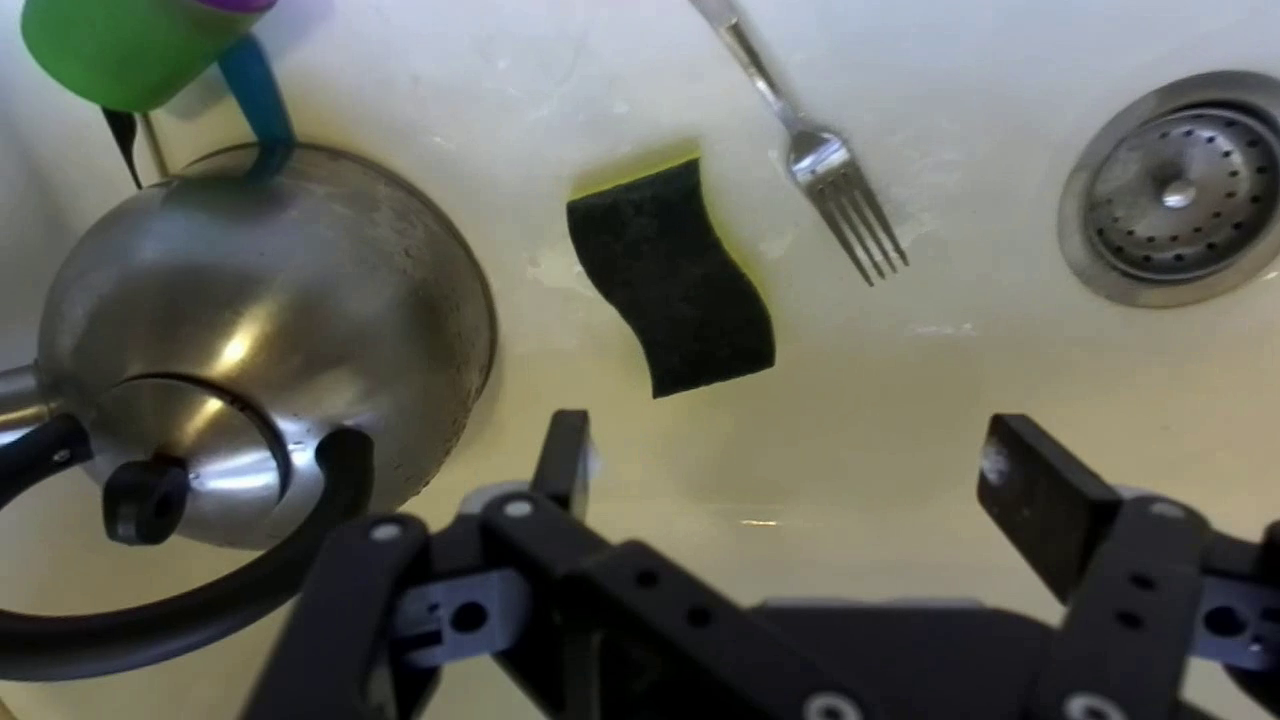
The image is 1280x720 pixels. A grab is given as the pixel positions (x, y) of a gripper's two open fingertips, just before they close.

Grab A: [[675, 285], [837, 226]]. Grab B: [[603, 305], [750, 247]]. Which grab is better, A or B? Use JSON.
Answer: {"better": "B", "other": "finger_hits_object"}

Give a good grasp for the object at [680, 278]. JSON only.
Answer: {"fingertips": [[599, 311], [757, 242]]}

